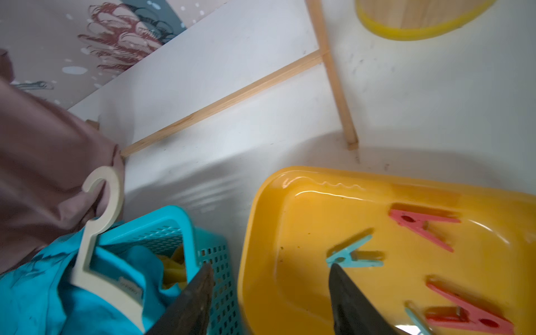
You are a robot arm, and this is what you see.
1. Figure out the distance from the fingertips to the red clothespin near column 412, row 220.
Approx. 6.8 in.
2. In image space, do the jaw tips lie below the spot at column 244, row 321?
No.
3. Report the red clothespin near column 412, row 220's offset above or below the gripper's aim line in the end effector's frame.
Down by 1.7 in.
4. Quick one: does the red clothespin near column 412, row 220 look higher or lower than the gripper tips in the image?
Higher.
